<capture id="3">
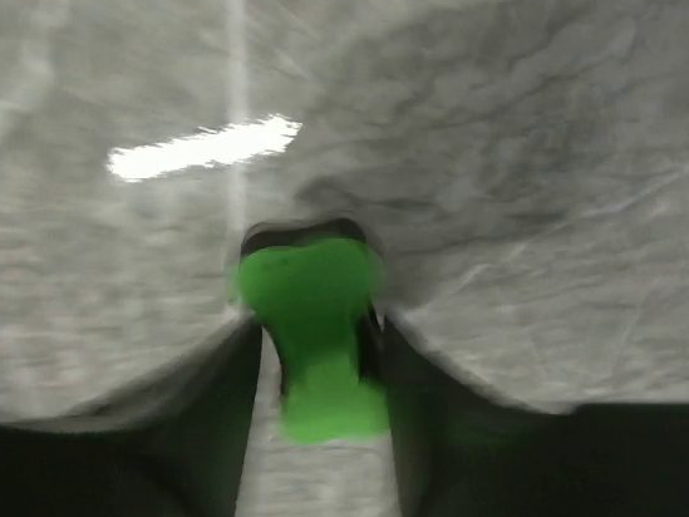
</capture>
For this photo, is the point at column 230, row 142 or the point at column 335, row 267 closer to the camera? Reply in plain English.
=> That would be the point at column 335, row 267.
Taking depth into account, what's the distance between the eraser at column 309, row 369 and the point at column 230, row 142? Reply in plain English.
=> Around 7.1 cm, point to point.
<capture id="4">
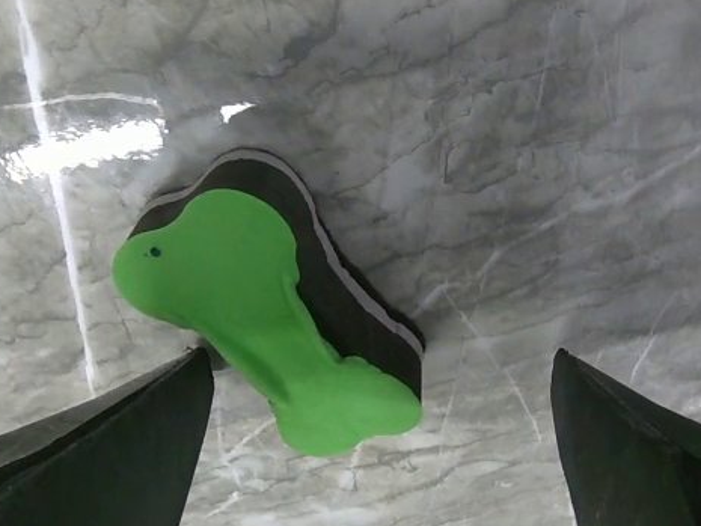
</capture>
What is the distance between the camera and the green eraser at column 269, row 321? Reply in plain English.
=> It's 11.9 cm away.
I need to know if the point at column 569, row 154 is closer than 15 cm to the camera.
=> yes
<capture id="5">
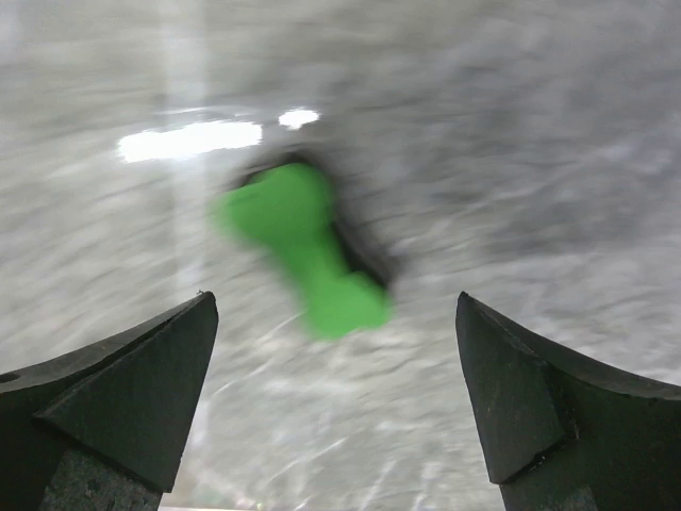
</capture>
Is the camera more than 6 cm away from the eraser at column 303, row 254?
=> yes
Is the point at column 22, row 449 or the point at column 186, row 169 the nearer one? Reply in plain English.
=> The closer one is the point at column 22, row 449.
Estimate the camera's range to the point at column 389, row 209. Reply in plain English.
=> Its depth is about 14.9 cm.
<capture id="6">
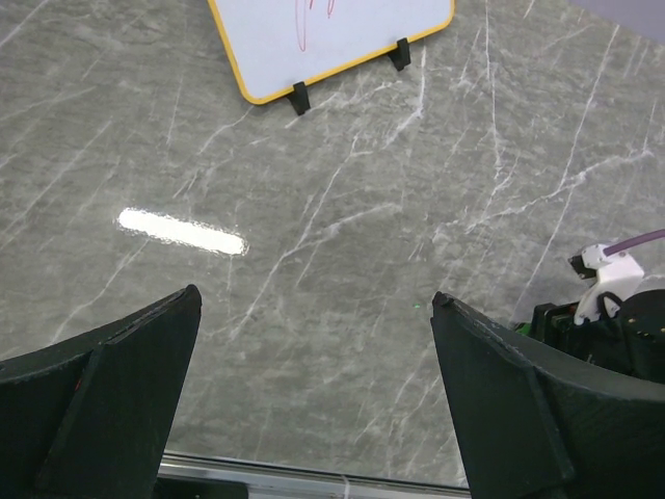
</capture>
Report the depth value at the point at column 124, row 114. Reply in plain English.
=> The depth is 42.9 cm.
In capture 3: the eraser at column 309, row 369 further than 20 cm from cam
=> no
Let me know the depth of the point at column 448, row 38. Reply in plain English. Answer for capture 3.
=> Somewhere near 12.5 cm.
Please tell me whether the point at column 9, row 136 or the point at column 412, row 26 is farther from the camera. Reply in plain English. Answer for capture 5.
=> the point at column 9, row 136
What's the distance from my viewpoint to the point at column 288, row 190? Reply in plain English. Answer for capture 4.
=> That's 11.4 cm.
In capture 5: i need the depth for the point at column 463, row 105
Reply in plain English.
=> 12.4 cm.
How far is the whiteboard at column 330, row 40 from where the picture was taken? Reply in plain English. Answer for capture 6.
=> It's 45.3 cm away.
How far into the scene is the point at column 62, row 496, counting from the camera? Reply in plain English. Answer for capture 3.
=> The point at column 62, row 496 sits about 4.3 cm away.
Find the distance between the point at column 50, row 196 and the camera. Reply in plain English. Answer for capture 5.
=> Looks like 15.8 cm.
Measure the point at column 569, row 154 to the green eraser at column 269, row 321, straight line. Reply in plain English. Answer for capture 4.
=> About 6.8 cm, straight-line.
